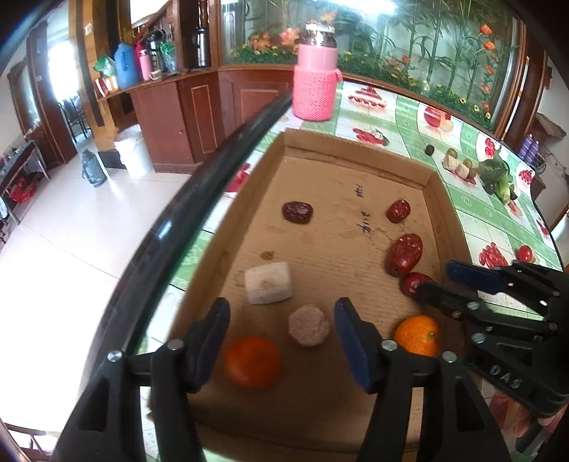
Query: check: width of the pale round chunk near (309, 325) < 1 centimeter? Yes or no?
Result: No.
